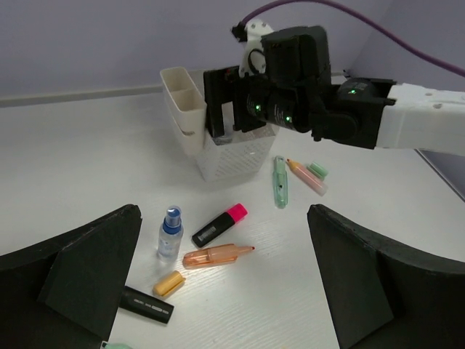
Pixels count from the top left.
lateral offset of the bottle from the gripper fingers?
1: left 7cm 2: right 7cm

1

Is the mint marker still farther away than 10cm along the line the tool tip is pointing?
1: No 2: Yes

2

How much left-right adjustment before the fingers are lined up with the mint marker?
1: left 10cm 2: right 10cm

2

How far must the jaws travel forward to reach the level of the bottle?
1: 16cm 2: 9cm

2

